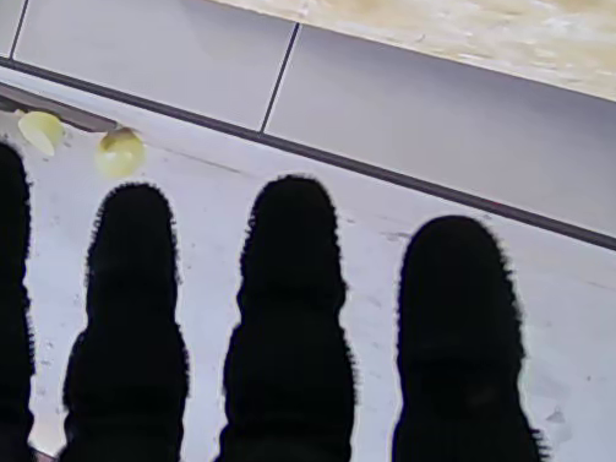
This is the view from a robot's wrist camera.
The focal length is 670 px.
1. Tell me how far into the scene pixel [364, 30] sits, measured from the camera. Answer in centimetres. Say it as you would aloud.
fifty-one centimetres
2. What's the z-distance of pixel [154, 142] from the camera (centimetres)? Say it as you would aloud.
fifty-six centimetres
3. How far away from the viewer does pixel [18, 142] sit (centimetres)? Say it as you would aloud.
fifty-seven centimetres
